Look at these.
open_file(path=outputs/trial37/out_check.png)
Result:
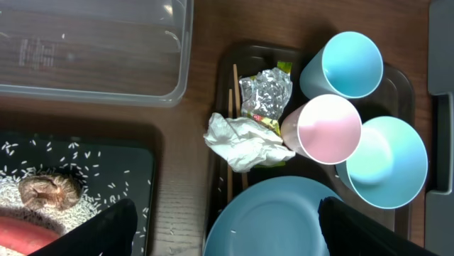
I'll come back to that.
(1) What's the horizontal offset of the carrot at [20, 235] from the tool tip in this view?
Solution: 232mm to the left
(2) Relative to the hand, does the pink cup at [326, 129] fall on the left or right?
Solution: right
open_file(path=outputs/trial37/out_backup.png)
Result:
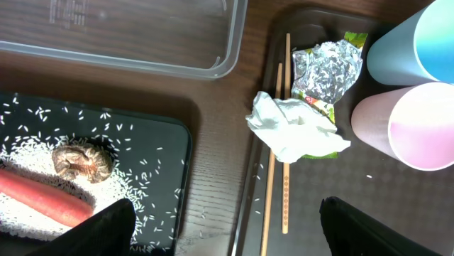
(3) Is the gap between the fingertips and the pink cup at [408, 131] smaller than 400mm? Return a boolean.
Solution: true
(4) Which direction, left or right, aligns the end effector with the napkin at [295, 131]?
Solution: right
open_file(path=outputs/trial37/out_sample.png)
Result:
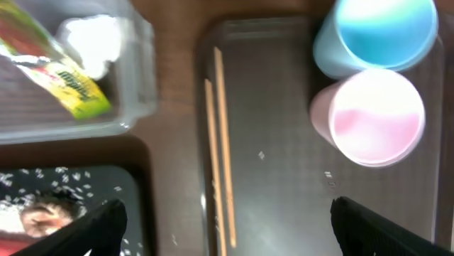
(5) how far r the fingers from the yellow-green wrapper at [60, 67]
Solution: roughly 237mm
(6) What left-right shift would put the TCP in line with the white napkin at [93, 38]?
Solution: 147mm to the left
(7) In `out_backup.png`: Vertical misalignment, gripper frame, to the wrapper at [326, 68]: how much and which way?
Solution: 21mm up
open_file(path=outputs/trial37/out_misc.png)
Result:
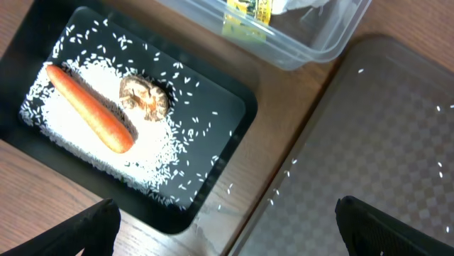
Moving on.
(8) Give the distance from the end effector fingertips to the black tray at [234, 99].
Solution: roughly 206mm
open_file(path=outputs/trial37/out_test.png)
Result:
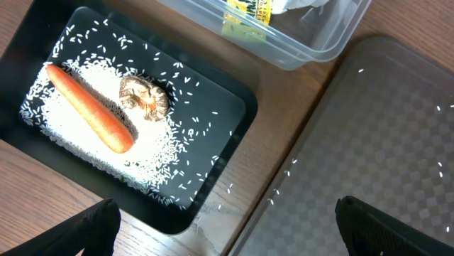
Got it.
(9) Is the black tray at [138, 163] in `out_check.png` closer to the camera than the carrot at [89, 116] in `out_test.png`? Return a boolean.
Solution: false
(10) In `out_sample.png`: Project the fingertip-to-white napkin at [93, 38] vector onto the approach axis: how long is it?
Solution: roughly 194mm
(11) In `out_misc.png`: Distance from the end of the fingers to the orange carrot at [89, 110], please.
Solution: roughly 236mm
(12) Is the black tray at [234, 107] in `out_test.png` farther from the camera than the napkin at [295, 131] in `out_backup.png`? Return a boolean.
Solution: true
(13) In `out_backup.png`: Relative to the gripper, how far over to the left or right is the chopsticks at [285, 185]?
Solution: 69mm to the right
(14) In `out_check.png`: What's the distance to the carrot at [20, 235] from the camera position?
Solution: roughly 255mm
